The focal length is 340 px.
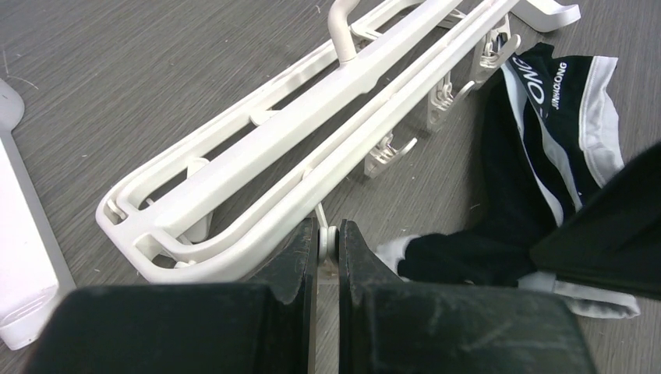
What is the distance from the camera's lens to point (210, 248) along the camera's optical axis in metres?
0.131

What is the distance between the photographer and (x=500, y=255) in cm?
21.0

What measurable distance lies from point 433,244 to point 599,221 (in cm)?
8.4

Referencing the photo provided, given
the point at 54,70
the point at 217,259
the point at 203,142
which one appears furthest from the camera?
the point at 54,70

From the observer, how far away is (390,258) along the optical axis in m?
0.211

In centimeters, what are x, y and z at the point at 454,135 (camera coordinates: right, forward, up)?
(10.5, 28.3, 4.6)

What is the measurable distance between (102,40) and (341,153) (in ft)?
0.894

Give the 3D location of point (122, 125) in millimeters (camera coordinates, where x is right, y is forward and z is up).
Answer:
(-158, 255, 49)

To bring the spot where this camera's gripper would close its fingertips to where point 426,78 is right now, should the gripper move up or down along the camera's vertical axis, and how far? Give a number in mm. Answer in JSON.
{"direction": "up", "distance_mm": 77}

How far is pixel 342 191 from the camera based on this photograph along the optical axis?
0.815ft

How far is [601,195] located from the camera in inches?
6.12

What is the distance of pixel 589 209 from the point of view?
0.159m

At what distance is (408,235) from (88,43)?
0.314 m

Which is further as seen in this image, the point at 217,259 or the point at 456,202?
the point at 456,202

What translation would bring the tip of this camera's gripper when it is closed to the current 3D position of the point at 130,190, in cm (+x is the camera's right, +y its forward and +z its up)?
(-9.7, 1.7, 1.7)

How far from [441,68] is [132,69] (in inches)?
9.85

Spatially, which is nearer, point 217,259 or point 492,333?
point 492,333

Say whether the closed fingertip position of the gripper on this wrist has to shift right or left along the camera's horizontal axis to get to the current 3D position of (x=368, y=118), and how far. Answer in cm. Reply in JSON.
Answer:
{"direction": "right", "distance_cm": 2.2}

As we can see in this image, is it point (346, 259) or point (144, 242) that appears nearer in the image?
point (346, 259)

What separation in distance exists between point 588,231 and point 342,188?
0.483ft

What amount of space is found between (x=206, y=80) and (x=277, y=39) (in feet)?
0.266

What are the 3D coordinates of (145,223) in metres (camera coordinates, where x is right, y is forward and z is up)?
(-0.077, 0.140, -0.014)

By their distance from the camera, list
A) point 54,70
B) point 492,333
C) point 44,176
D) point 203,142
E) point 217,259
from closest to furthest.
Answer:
1. point 492,333
2. point 217,259
3. point 203,142
4. point 44,176
5. point 54,70

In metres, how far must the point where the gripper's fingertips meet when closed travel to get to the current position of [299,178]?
0.026

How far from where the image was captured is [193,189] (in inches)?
5.76

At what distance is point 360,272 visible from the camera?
8.7 centimetres

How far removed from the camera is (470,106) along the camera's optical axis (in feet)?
0.985
